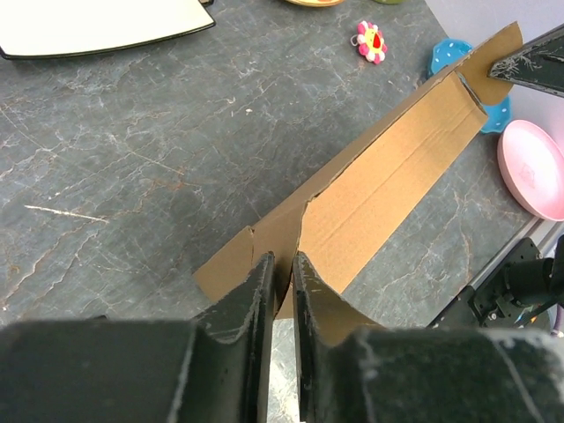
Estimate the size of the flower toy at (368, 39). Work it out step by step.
Actual span: about 6.6 cm
Edge pixels: (358, 27), (384, 58)
Span in pixels = sqrt((384 - 358)^2 + (58 - 27)^2) = 40 px
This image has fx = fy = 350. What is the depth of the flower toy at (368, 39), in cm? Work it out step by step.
Depth = focal length * actual span / span in pixels = 350 * 6.6 / 40 = 57.8 cm
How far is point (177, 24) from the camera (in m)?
0.38
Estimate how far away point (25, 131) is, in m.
0.32
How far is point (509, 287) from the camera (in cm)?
50.3
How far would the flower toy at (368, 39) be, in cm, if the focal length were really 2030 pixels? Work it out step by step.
Depth = focal length * actual span / span in pixels = 2030 * 6.6 / 40 = 334.9 cm
